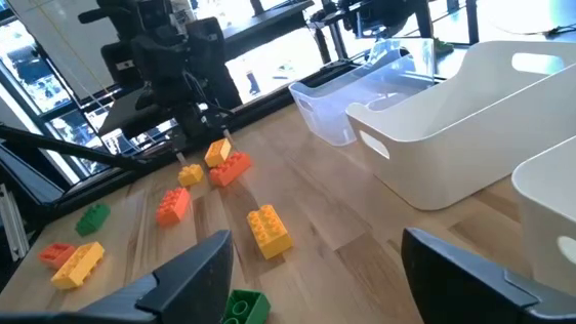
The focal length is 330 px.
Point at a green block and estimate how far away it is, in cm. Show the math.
Position in the image: (90, 224)
Opposite edges: (81, 236), (104, 204)
Size in the image = √((104 - 81)² + (236 - 204)²) = 39 px
True size ≈ 6.8 cm
Distance from the camera = focal length × true size / size in the image = 330 × 6.8 / 39 = 57.5 cm
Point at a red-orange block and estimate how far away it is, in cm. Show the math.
Position in the image: (227, 172)
Opposite edges: (212, 182), (248, 155)
Size in the image = √((248 - 212)² + (182 - 155)²) = 45 px
True size ≈ 7.3 cm
Distance from the camera = focal length × true size / size in the image = 330 × 7.3 / 45 = 53.5 cm
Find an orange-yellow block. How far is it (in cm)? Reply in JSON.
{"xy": [70, 277], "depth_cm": 41.9}
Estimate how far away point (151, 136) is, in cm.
102.3
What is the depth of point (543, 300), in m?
0.06
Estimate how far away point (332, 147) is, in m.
0.50
